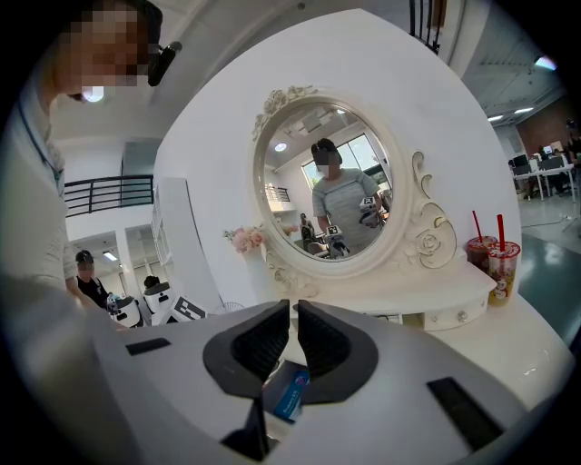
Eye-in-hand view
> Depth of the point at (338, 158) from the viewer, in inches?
15.9
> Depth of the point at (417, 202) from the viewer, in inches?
10.9
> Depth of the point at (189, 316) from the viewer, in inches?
6.0
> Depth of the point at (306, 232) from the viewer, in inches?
19.9
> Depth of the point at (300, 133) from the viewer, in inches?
17.5
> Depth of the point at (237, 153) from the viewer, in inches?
23.5
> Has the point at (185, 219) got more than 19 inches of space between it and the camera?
yes
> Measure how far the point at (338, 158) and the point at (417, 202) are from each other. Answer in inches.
10.7
